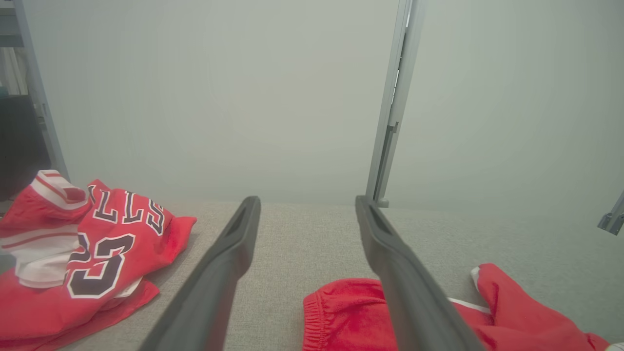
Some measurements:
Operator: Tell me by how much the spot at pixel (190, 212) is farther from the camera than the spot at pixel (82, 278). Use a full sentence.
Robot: Compared with the spot at pixel (82, 278), the spot at pixel (190, 212) is farther from the lens by 21.5 centimeters.
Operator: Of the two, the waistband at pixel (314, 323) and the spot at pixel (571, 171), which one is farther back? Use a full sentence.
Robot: Comparing the waistband at pixel (314, 323) with the spot at pixel (571, 171), the object at greater depth is the spot at pixel (571, 171).
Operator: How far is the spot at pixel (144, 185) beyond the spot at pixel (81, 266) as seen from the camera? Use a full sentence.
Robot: Relative to the spot at pixel (81, 266), the spot at pixel (144, 185) is further back by 53.0 centimeters.
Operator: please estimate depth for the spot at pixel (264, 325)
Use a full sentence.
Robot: In this image, the depth of the spot at pixel (264, 325) is roughly 23.0 centimeters.
